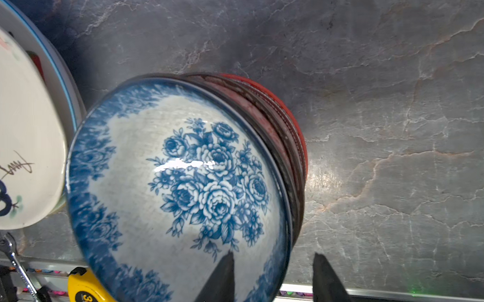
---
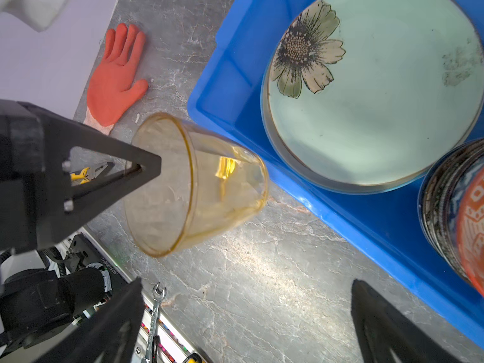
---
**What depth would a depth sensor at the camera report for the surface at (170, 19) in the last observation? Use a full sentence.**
The distance between the lens and the surface at (170, 19) in the last observation is 36.6 cm.

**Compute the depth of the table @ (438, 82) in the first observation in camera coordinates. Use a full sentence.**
The range from the camera to the table @ (438, 82) in the first observation is 16.4 cm.

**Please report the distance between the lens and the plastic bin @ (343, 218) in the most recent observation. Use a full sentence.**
Seen from the camera, the plastic bin @ (343, 218) in the most recent observation lies at a depth of 17.6 cm.

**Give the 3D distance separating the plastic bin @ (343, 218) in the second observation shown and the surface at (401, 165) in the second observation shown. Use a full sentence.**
Between the plastic bin @ (343, 218) in the second observation shown and the surface at (401, 165) in the second observation shown, the distance is 8.7 cm.

